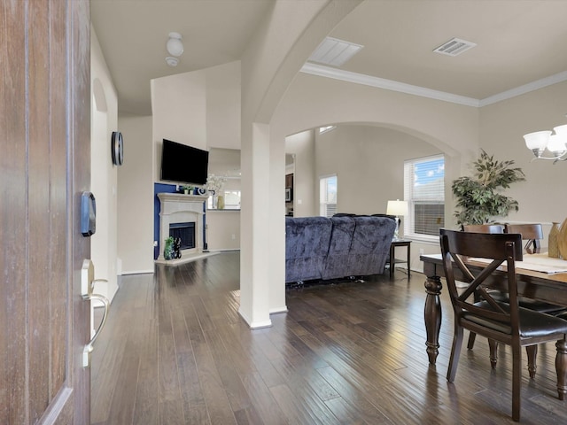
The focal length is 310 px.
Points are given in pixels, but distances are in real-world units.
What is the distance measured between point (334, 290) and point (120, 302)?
272 centimetres

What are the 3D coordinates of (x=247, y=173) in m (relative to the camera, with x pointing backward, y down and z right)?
(-3.11, -0.40, -0.36)

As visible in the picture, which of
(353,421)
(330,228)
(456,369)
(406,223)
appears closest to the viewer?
(353,421)

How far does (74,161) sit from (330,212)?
803cm

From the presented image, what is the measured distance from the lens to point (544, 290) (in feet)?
5.45

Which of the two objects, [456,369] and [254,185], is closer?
[456,369]

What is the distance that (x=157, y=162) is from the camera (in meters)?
6.00

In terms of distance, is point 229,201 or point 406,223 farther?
point 229,201

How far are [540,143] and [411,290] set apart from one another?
7.67 feet

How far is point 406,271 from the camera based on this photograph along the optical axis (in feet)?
17.9

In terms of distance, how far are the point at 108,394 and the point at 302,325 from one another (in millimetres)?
1684

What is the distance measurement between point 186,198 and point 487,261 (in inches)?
224

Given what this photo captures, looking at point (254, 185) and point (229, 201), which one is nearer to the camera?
point (254, 185)

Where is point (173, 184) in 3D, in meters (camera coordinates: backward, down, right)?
(-6.48, -0.59, -2.33)

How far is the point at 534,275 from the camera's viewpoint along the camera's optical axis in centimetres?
169

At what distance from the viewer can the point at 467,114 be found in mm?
4688

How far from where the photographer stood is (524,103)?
13.9ft

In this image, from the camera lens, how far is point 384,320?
3.13 m

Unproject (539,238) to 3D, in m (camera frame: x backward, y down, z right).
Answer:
(-2.73, 0.23, 2.28)

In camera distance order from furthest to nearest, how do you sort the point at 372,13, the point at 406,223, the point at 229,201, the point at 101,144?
the point at 229,201 > the point at 406,223 > the point at 101,144 > the point at 372,13

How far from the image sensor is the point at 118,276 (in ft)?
16.0

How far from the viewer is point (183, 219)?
264 inches

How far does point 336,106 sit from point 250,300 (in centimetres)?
248
